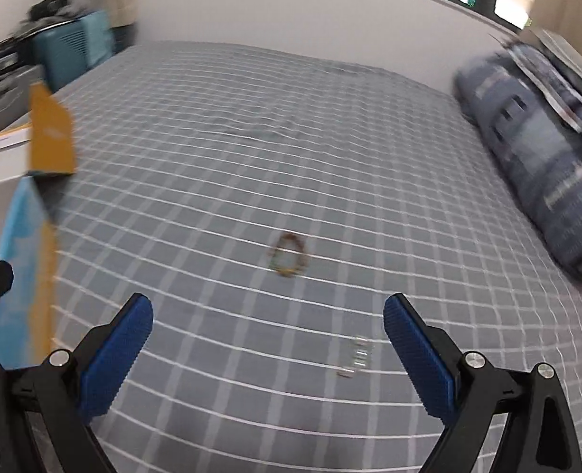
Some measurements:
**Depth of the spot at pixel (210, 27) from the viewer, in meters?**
About 0.954m from the camera.

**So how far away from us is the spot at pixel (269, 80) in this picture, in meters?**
Roughly 0.851m.

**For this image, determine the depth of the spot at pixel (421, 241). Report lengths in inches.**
It's 17.5in away.

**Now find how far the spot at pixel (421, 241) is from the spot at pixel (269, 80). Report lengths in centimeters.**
Best guess: 71.2cm.

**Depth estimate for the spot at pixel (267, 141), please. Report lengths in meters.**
0.602m from the camera.

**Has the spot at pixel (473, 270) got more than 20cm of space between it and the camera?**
Yes

